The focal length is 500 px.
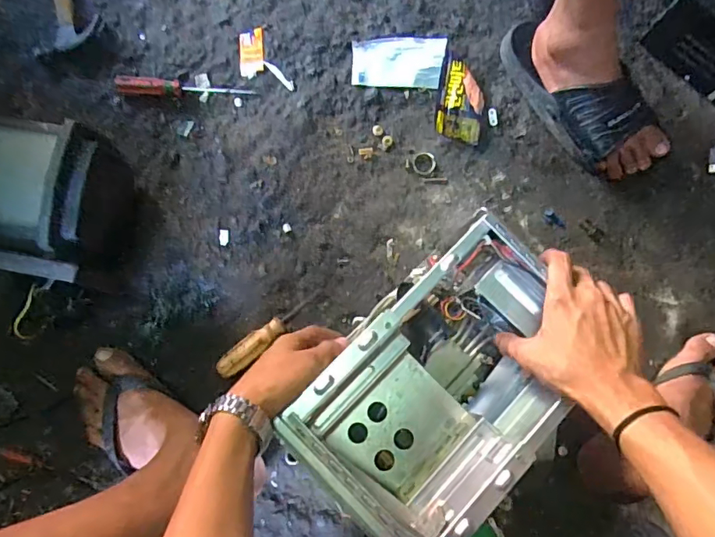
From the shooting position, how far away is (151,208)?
0.657 meters

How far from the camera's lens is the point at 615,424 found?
36.9 cm

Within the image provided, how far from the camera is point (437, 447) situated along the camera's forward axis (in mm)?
526

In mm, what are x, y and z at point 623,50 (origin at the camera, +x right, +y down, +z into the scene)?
(378, -310, 710)

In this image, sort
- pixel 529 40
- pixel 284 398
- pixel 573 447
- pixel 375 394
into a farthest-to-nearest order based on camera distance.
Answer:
pixel 529 40 > pixel 573 447 > pixel 375 394 > pixel 284 398

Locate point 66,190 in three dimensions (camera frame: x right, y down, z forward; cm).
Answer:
(-29.7, -8.0, 51.0)

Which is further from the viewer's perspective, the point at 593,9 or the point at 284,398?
the point at 593,9

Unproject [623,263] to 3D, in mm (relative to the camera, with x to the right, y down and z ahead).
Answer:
(356, -7, 668)

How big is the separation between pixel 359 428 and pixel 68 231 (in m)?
0.368

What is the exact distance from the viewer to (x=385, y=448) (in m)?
0.531

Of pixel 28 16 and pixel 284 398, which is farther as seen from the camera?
pixel 28 16

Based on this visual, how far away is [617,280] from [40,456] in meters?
0.771

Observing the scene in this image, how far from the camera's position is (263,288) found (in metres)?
0.648

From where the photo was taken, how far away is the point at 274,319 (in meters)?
0.624

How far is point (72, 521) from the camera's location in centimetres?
37.9

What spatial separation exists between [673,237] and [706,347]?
15.0cm

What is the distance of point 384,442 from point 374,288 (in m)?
0.194

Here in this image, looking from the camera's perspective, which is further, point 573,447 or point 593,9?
point 573,447

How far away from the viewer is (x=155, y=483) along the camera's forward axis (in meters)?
0.454

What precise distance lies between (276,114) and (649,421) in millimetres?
573

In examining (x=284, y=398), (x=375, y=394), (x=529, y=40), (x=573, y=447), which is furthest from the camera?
(x=529, y=40)

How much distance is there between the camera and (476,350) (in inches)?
23.44

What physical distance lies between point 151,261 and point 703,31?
779 mm
